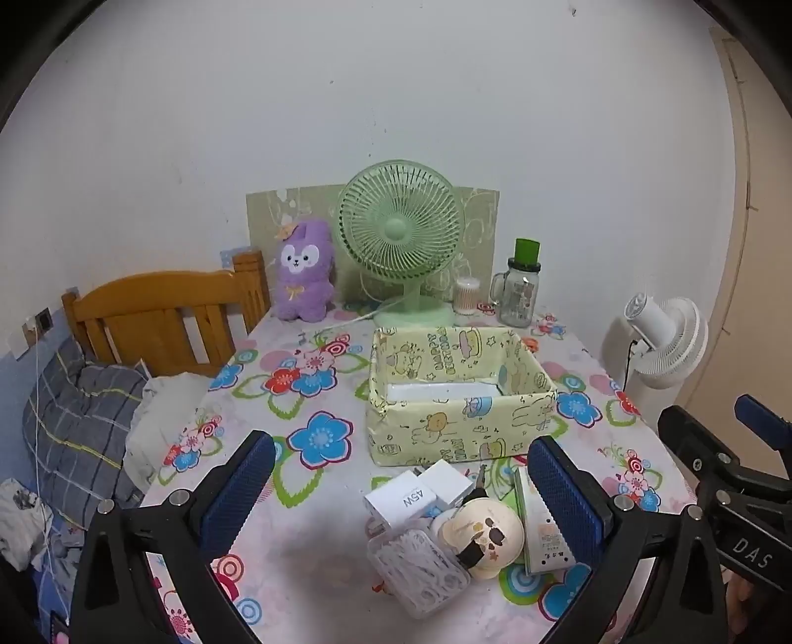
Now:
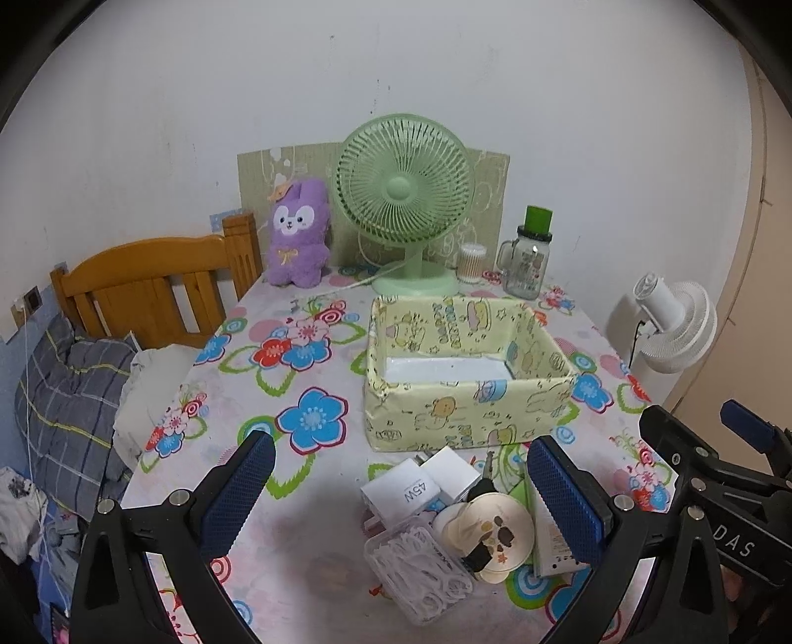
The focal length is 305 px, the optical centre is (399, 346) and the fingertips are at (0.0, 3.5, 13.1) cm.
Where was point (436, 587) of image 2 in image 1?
[433, 582]
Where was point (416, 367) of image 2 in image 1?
[414, 391]
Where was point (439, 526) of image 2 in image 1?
[436, 528]
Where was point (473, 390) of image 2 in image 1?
[462, 406]
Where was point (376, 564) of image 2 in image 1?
[378, 562]
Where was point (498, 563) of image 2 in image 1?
[490, 560]
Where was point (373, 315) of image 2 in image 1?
[375, 345]
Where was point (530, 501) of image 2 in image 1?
[520, 507]
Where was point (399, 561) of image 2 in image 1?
[400, 559]
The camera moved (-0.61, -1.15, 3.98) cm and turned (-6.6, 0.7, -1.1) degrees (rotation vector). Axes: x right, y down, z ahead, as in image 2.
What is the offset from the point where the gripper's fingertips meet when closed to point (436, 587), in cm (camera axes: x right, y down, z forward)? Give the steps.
Same point in image 1: (433, 582)
Lens distortion: too large to triangulate
Depth ≈ 17.7 cm
Right of the camera ≈ 2.8 cm
Down from the camera ≈ 18.3 cm
From the fingertips = (right, down, depth) − fingertips = (2.8, 18.3, 17.7) − (0.0, 3.5, 13.1) = (2.8, 14.8, 4.6) cm
Would closing now pinch that exact spot? no
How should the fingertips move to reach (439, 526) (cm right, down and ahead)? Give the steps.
Same point in image 1: (436, 528)
Lens distortion: large, but it has little effect on this depth
Without the rotation = (436, 528) rotated by (6.6, -0.7, 1.1) degrees = (427, 484)
Shift in y = 484 − 526 = -42 px
Pixels from centre = 484 − 346 = 138 px
Depth = (focal length × move down − pixels from centre × move ahead) ÷ shift = (305 × (-1.15) − 138 × 3.98) ÷ (-42) = (-350.75 − 549.24) ÷ (-42) = -899.99 ÷ (-42) = 21.4 cm
Right of the camera ≈ 3.3 cm
Down from the camera ≈ 14.6 cm
From the fingertips = (right, down, depth) − fingertips = (3.3, 14.6, 21.4) − (0.0, 3.5, 13.1) = (3.3, 11.1, 8.3) cm
Would closing now pinch that exact spot? no
